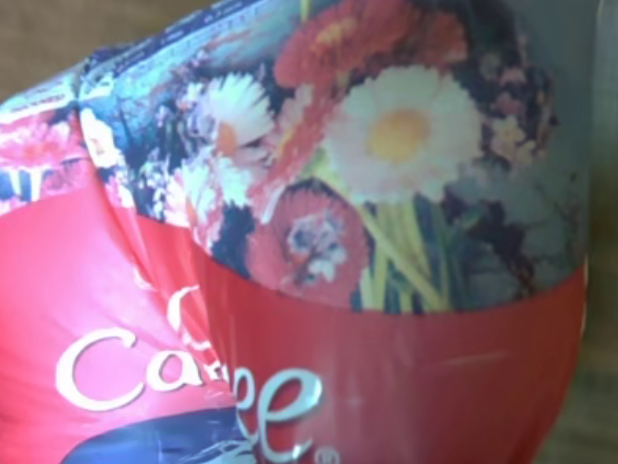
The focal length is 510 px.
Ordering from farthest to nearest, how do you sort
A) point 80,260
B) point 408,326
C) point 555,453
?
1. point 555,453
2. point 80,260
3. point 408,326

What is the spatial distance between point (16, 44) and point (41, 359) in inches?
4.03

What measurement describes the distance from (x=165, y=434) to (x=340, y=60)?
0.078m

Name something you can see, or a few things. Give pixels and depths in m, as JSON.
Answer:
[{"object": "packet", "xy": [285, 277], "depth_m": 0.069}]

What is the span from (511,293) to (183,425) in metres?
0.070

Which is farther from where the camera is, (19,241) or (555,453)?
(555,453)

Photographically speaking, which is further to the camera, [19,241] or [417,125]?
[19,241]

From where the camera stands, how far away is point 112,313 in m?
0.101

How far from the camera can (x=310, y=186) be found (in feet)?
0.224

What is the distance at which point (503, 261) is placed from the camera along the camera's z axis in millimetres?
64

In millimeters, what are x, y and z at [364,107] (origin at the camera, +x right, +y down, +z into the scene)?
(7, -16, 67)

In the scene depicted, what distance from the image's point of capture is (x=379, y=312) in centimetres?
6.5

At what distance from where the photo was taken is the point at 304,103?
71mm

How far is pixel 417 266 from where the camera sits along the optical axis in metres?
0.064

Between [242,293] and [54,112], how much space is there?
0.056m

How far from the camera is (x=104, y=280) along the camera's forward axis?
101mm

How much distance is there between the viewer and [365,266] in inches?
2.58

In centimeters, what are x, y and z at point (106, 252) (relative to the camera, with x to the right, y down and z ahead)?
(-3.7, 0.4, 10.0)
